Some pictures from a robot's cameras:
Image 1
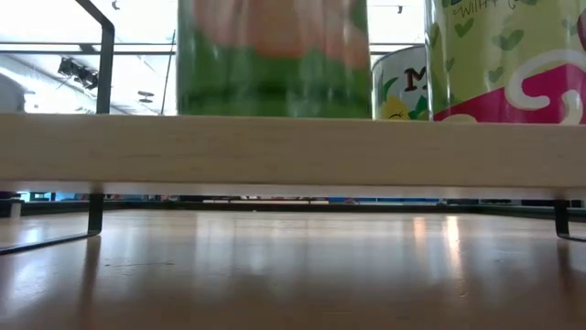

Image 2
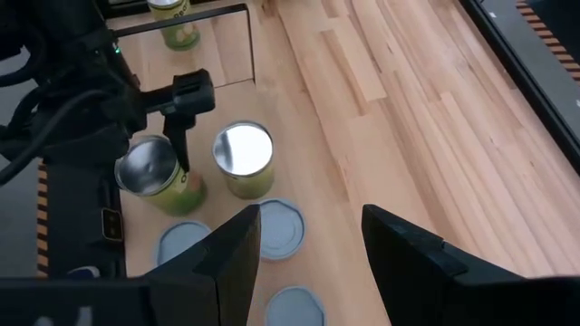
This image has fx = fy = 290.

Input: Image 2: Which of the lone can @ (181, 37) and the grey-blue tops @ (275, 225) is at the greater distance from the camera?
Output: the lone can
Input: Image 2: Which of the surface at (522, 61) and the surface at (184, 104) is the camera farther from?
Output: the surface at (522, 61)
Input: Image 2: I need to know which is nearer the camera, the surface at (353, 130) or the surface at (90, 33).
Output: the surface at (90, 33)
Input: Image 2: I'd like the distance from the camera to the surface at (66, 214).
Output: 39.5 centimetres
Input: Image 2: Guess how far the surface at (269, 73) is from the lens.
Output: 54.1 centimetres
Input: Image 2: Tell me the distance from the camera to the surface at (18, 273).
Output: 37.7 centimetres
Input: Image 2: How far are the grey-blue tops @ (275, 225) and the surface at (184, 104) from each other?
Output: 15.3 centimetres
